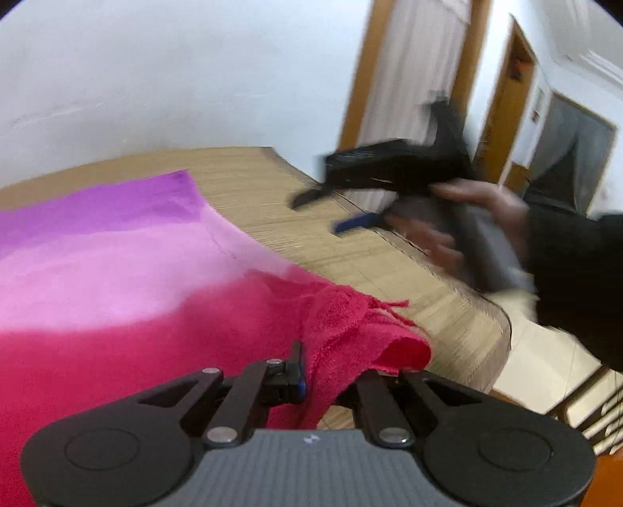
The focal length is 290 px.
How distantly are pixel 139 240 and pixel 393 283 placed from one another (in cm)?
33.1

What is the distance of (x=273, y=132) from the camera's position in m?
0.79

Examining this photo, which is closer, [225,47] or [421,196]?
[421,196]

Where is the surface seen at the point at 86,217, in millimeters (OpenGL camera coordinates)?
(-334, 57, -341)

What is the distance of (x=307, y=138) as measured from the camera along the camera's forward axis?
2.860 feet

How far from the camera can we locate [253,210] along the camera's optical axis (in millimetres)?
456

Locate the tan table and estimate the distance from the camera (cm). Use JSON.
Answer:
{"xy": [350, 250], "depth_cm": 41.2}

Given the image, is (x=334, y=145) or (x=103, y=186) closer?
(x=103, y=186)

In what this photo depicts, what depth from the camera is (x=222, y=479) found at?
0.134 feet

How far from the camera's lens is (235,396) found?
72 millimetres

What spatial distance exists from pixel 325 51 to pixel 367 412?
2.977 ft

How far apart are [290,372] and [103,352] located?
0.640 feet

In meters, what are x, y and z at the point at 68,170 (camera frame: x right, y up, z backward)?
(-0.541, 0.193, -0.468)

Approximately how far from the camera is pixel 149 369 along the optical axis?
191mm

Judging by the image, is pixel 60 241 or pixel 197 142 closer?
pixel 60 241

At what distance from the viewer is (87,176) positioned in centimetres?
46.1

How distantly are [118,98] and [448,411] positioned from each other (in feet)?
2.42

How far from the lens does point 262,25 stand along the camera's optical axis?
1.882 ft
